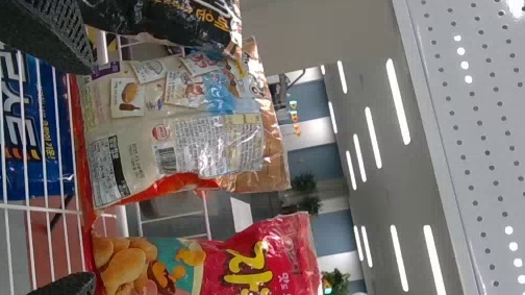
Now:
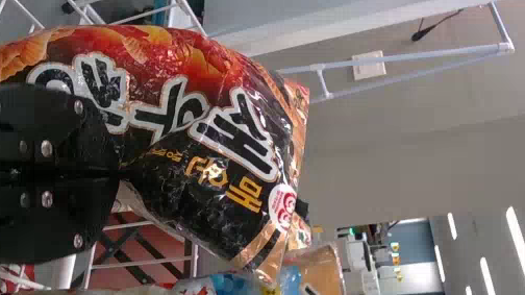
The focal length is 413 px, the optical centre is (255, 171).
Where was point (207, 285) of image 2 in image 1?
[202, 53]
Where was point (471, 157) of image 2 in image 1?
[349, 10]
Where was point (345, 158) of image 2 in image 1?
[245, 15]
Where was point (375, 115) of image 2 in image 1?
out of view
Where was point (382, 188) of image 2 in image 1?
[279, 42]
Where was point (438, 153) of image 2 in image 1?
[323, 7]
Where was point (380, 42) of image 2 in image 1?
out of view
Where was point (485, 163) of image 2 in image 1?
[361, 14]
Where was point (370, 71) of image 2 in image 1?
out of view
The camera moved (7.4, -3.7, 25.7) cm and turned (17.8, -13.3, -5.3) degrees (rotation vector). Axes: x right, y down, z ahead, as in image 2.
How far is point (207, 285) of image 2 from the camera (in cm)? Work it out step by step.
Match in image 1: (202, 53)
Lens distortion: small
With the camera's turn undone = (202, 53) rotated by (-17.8, 13.3, 5.3) degrees = (304, 185)
Shift in y = 185 - 285 = -100 px
Pixels from centre = 185 - 171 = 14 px
Depth = (focal length * move down - pixels from centre * move ahead) / shift = (413 * (-3.7) - 14 * 25.7) / (-100) = (-1528.1 - 359.8) / (-100) = -1887.9 / (-100) = 18.9 cm
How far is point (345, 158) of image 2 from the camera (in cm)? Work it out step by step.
Match in image 1: (245, 15)
Lens distortion: small
With the camera's turn undone = (245, 15) rotated by (-17.8, 13.3, 5.3) degrees = (348, 153)
Shift in y = 153 - 158 = -5 px, too small to triangulate
Depth ≈ 148.6 cm
